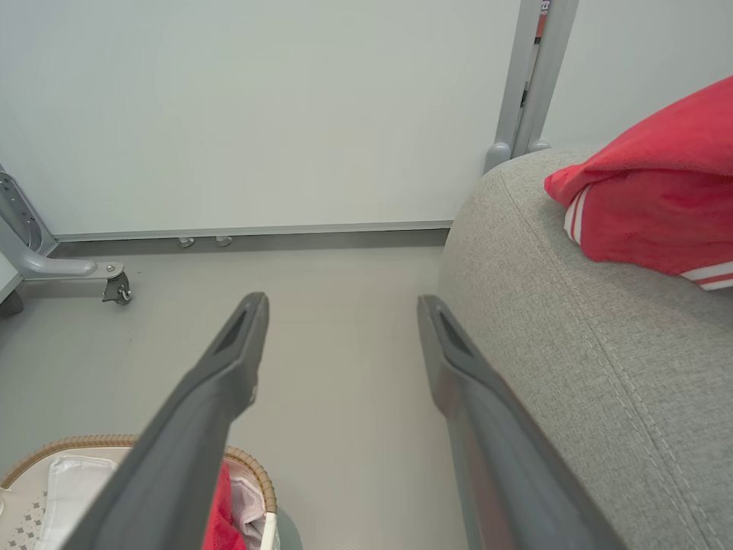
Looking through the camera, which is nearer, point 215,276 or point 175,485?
point 175,485

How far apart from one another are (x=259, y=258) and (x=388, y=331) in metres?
0.347

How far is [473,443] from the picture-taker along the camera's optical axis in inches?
2.84

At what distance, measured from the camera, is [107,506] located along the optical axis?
0.170 ft

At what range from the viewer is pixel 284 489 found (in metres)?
0.475

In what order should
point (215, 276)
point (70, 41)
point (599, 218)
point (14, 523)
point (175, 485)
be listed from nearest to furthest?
point (175, 485) → point (599, 218) → point (14, 523) → point (70, 41) → point (215, 276)

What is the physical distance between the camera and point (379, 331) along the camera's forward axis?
0.667m

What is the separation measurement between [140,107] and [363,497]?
69.9 cm

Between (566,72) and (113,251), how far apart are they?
0.997 metres

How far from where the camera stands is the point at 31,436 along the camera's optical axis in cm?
51.6

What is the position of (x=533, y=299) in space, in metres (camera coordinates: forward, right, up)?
(0.296, 0.125, -0.018)

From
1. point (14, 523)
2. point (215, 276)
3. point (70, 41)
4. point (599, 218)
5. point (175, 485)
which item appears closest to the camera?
point (175, 485)

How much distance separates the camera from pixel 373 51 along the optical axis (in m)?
0.569

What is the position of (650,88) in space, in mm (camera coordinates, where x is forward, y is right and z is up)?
(626, 452, 297)

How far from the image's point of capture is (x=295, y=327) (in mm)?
674

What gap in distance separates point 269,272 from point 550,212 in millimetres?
584

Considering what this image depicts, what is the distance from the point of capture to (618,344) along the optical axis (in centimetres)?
23.8

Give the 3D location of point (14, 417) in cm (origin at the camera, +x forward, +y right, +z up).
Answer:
(53.7, -57.1, -23.3)

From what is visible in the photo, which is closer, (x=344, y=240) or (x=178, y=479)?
(x=178, y=479)

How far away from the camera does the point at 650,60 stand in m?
0.598

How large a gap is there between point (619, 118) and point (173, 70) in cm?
74.0

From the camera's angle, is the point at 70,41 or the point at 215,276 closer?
the point at 70,41

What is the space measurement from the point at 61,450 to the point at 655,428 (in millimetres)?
512
